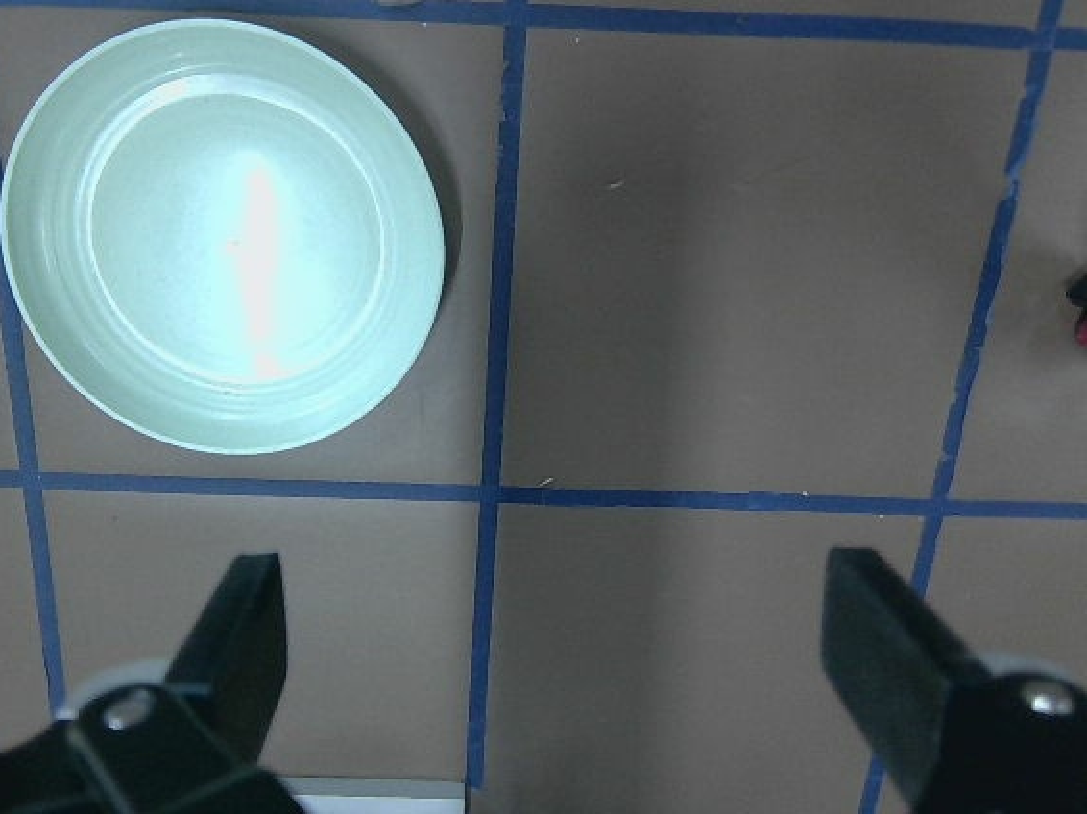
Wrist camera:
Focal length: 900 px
Seen from the camera, the plate lies at a depth of 42.2 cm.
In reality, the plate is 19.8 cm wide.
